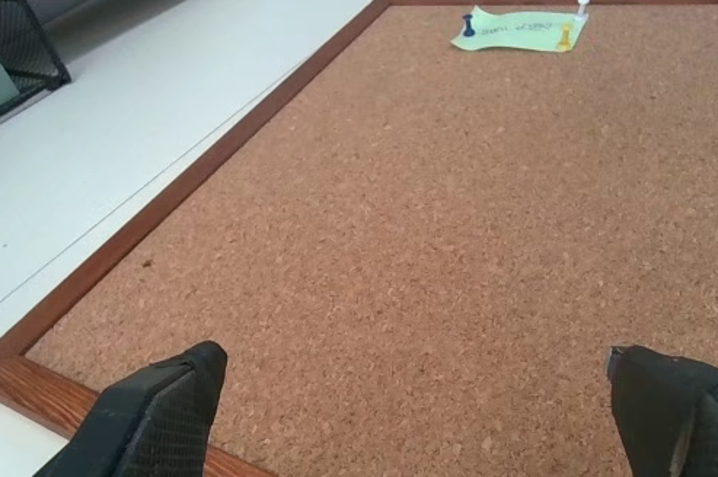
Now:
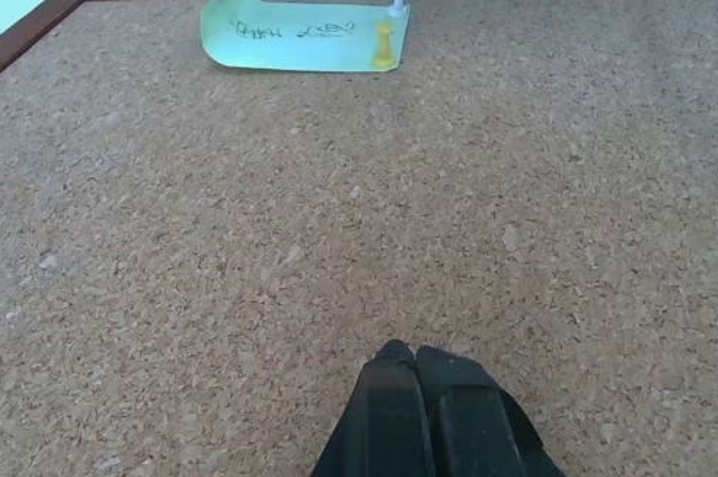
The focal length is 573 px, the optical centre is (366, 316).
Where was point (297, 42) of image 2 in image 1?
[516, 33]
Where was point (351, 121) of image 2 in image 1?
[539, 76]
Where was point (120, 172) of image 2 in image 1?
[417, 93]
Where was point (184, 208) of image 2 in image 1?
[449, 110]
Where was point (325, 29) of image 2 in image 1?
[533, 26]
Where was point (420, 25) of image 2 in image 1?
[591, 26]
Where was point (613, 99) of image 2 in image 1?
[690, 70]
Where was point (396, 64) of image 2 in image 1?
[571, 48]
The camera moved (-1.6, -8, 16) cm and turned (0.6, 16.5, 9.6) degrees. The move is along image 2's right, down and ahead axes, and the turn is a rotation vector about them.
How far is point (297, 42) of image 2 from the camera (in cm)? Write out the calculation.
Same point in image 1: (516, 33)
Lens distortion: small
With the camera's turn undone = (516, 33) rotated by (-0.6, -16.5, -9.6) degrees = (301, 39)
Parallax in x = 301 - 297 = 4 px, too small to triangulate
Depth ≈ 19.8 cm
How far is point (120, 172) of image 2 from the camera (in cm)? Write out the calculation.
Same point in image 1: (417, 93)
Lens distortion: small
With the camera's turn undone = (417, 93) rotated by (-0.6, -16.5, -9.6) degrees = (212, 103)
Parallax in x = 212 - 120 = 92 px
Pixels from centre = 212 - 366 = -154 px
Depth = (focal length * move right - pixels from centre * move ahead) / parallax = (573 * (-1.6) - (-154) * 16) / 92 = (-916.8 - (-2464)) / 92 = 1547.2 / 92 = 16.8 cm
